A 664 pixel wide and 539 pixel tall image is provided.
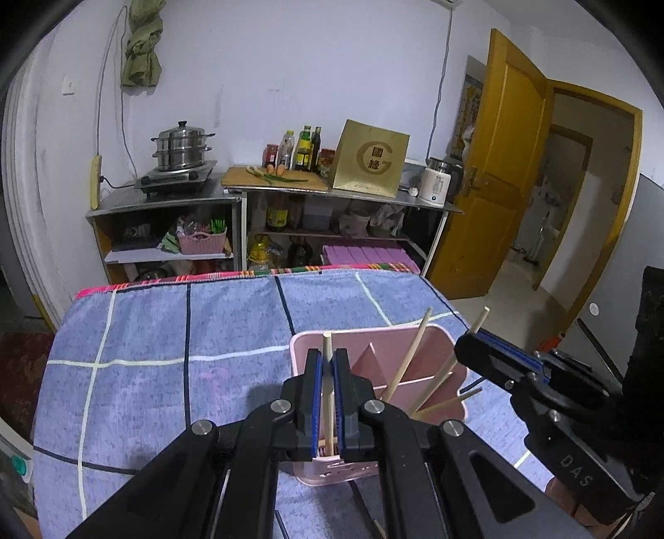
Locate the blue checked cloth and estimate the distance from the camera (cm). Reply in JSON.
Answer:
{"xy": [166, 332], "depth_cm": 32.8}

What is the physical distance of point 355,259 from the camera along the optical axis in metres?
1.377

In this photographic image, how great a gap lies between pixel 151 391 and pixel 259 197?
45.01 inches

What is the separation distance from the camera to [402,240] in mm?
1599

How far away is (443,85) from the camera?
112.1 centimetres

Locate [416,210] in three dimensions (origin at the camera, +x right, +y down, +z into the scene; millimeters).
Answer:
(565, -523, 1540)

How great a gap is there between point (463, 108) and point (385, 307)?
5.535ft

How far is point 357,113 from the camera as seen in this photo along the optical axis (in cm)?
119.4

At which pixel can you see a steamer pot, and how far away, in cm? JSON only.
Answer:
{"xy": [183, 145], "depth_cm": 82.5}

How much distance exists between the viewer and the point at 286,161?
4.094 ft

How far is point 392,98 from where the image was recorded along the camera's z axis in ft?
3.805

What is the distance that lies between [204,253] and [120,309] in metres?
0.744

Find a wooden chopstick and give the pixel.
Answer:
(328, 344)

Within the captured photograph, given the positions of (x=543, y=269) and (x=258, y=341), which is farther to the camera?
(x=543, y=269)

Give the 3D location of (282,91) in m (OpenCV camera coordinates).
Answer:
(-0.246, -1.051, 1.032)

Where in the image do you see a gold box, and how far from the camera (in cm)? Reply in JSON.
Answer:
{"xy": [369, 158], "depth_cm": 95.7}

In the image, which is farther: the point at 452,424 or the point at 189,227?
the point at 189,227

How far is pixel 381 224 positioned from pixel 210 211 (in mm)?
982

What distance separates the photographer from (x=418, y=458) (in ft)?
0.178

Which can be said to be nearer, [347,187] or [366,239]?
[347,187]

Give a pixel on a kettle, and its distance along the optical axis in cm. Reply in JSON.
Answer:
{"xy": [436, 183], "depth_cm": 109.3}

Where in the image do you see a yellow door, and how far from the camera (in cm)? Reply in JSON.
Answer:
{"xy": [494, 166], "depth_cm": 116.4}

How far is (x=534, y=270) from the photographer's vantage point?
2.832 meters
